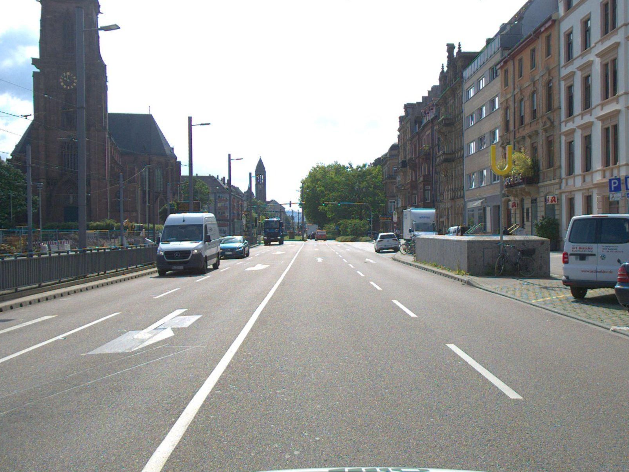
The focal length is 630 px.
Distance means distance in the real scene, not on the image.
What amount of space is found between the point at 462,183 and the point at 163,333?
61.8 metres

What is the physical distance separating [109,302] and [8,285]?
247cm

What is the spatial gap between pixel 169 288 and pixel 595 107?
27518 mm

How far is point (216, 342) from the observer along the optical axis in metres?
9.41

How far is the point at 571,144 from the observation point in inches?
1579

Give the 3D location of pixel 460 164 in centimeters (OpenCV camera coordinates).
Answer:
(1629, -761, 6991)

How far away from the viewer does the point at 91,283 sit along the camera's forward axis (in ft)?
72.2

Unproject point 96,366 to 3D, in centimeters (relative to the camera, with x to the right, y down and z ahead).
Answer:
(-272, 155, 808)

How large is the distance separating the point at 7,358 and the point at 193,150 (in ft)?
115

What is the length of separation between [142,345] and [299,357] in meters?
2.67

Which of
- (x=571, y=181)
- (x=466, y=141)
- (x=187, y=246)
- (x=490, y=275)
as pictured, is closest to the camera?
(x=490, y=275)

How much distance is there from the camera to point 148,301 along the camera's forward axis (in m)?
16.6

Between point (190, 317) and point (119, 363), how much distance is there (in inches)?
177

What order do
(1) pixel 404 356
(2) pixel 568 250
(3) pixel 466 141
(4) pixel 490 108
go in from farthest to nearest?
(3) pixel 466 141
(4) pixel 490 108
(2) pixel 568 250
(1) pixel 404 356

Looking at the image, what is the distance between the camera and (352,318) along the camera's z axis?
1177cm

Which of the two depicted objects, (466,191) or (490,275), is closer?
(490,275)

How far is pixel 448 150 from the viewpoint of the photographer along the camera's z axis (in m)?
75.7

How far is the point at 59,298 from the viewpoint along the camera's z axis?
18086 millimetres

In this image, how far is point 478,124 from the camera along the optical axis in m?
62.0

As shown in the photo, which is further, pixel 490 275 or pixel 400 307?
pixel 490 275

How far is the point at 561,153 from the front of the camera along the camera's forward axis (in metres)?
41.7

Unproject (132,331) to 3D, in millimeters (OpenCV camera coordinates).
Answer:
(-3099, 1549, 10982)

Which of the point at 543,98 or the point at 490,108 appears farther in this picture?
the point at 490,108
